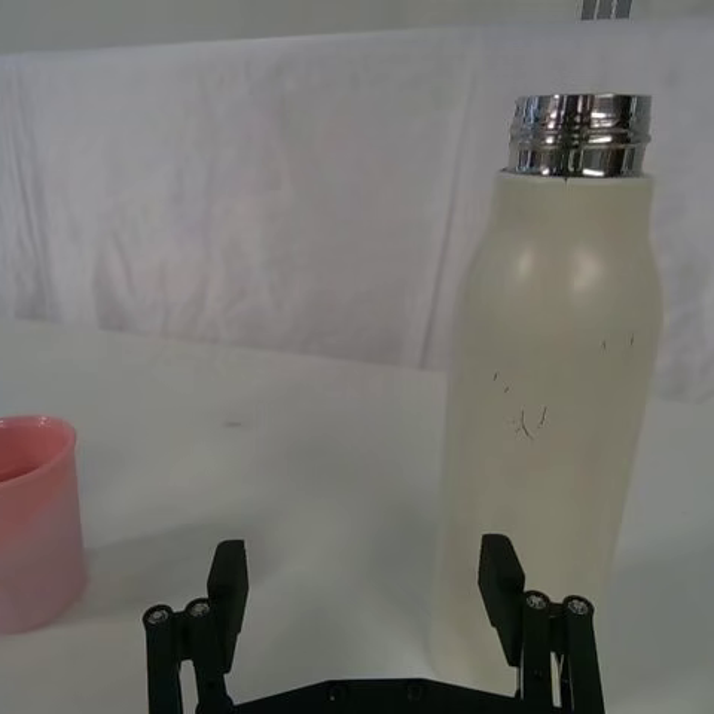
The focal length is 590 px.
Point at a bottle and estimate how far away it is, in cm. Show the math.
Position in the image: (560, 319)
Edges: (451, 371), (642, 407)
Span in the image = sqrt((642 - 451)^2 + (407 - 371)^2) = 194 px
True span ≈ 6.1 cm
Depth = focal length * true span / span in the image = 590 * 6.1 / 194 = 18.6 cm
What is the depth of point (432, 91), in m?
0.540
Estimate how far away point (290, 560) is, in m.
0.319
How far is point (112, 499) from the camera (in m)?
0.372
